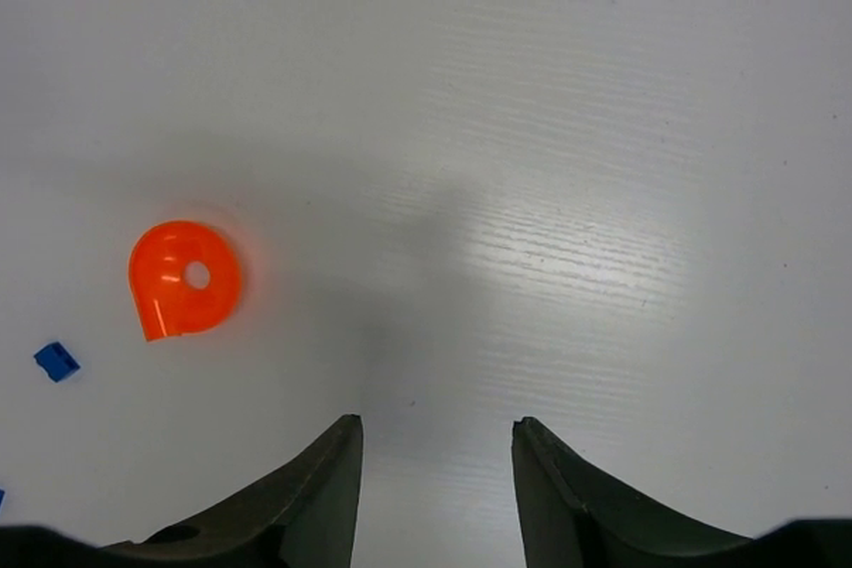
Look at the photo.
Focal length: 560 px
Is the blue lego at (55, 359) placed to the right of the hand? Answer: no
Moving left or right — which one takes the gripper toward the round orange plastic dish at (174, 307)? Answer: left
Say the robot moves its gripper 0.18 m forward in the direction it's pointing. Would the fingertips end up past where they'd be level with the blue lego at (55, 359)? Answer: yes
